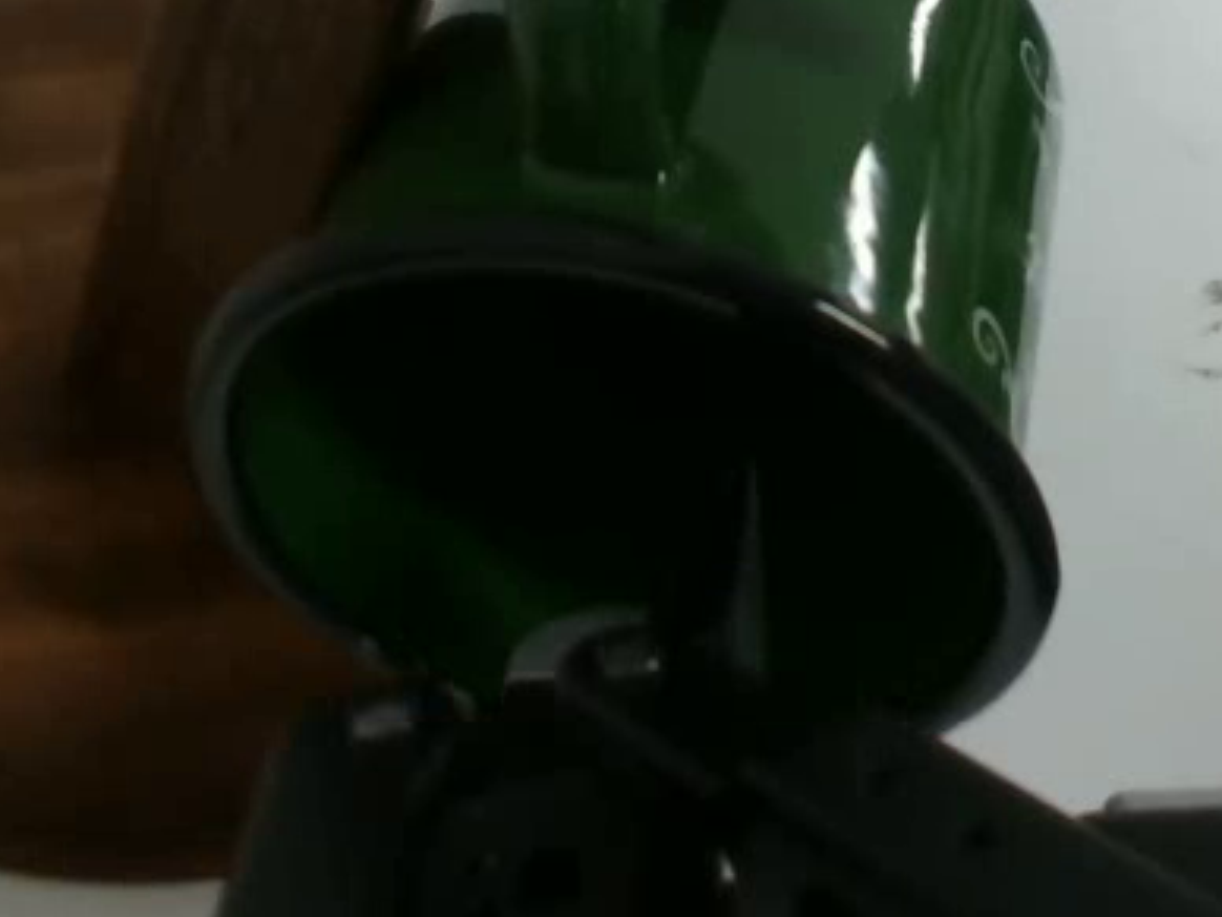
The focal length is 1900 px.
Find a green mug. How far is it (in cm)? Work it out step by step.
Location: (776, 155)
Opposite edges: (390, 89), (1037, 492)
Apparent size = sqrt((1037 - 390)**2 + (492 - 89)**2) = 762 px
Physical size ~ 7.8 cm
Depth = focal length * physical size / apparent size = 1900 * 7.8 / 762 = 19.4 cm
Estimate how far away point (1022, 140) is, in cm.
20.7
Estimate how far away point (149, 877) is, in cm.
24.2
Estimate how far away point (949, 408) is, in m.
0.176
